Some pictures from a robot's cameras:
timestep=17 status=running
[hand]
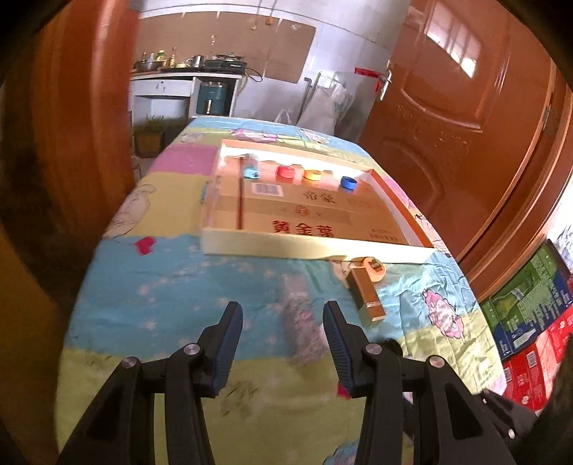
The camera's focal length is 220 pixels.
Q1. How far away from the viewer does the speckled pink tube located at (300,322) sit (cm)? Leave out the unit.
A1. 16.0

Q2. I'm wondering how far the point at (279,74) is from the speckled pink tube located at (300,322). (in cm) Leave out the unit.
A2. 218.2

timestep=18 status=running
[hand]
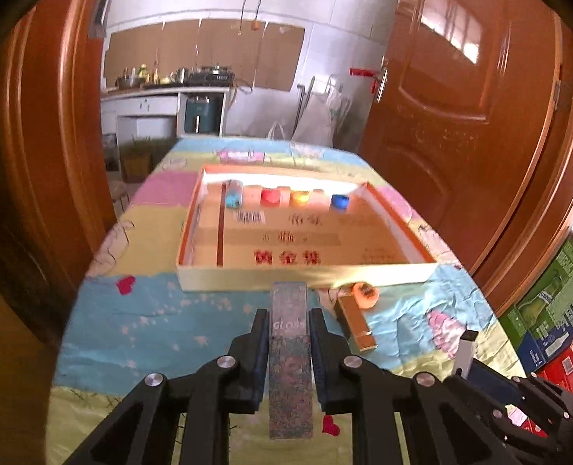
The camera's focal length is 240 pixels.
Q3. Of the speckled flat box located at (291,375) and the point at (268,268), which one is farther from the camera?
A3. point at (268,268)

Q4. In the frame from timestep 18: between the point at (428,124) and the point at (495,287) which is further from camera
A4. point at (428,124)

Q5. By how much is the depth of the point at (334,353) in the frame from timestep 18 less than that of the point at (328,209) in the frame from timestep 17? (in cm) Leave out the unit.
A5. 21.5

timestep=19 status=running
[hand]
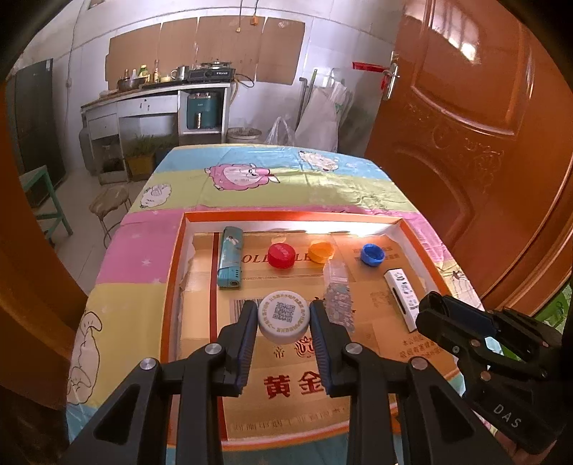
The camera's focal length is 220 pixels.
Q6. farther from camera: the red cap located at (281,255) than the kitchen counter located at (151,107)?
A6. no

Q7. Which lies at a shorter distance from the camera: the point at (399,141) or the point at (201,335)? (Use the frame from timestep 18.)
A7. point at (201,335)

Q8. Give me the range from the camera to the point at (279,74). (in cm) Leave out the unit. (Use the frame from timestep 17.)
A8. 154.8

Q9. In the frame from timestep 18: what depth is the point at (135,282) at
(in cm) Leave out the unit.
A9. 19.9

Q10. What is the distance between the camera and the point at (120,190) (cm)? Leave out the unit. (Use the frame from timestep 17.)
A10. 20.9

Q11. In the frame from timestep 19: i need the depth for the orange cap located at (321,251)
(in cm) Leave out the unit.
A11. 24.7

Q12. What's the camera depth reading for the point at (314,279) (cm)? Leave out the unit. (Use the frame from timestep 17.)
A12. 21.4

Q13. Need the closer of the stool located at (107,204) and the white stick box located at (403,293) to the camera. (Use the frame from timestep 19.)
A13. white stick box

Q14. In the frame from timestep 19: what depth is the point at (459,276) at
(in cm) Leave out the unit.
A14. 27.9

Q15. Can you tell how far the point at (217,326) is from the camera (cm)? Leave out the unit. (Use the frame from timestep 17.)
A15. 9.2

